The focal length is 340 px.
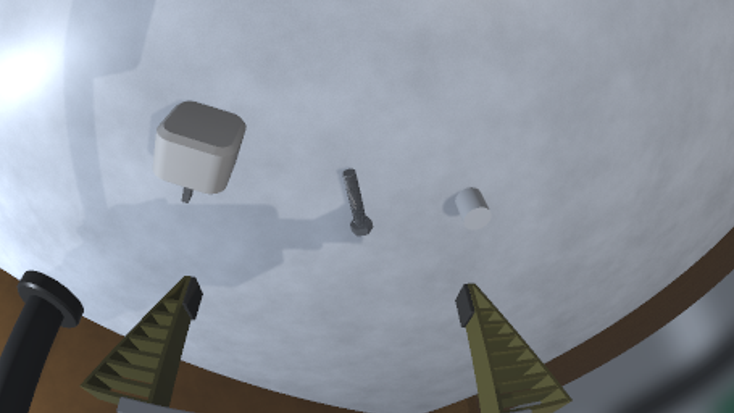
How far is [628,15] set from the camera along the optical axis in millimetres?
139

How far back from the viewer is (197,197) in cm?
20.0

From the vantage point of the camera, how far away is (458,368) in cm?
41.2

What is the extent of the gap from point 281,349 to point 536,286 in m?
0.27

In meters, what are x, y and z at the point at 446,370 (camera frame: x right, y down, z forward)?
(0.111, 0.215, 0.411)

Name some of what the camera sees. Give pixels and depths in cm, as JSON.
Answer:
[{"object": "cap", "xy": [473, 208], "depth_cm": 19.9}, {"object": "charger", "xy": [197, 147], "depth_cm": 13.4}, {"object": "bolt", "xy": [360, 220], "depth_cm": 21.1}]

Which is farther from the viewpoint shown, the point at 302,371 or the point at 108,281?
the point at 302,371

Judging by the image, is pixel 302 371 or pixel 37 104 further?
pixel 302 371

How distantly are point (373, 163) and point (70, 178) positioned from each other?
0.698 ft

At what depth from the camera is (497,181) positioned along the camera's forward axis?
0.697ft

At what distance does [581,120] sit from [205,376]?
2.139ft

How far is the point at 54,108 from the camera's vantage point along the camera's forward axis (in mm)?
141

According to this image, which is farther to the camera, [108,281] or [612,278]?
[612,278]

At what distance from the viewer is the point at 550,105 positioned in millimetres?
178

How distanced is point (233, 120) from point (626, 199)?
30.1 centimetres

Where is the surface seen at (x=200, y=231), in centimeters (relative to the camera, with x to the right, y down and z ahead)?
(-11.6, 1.7, 21.9)

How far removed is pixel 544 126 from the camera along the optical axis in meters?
0.19

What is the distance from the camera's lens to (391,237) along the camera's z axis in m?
0.24
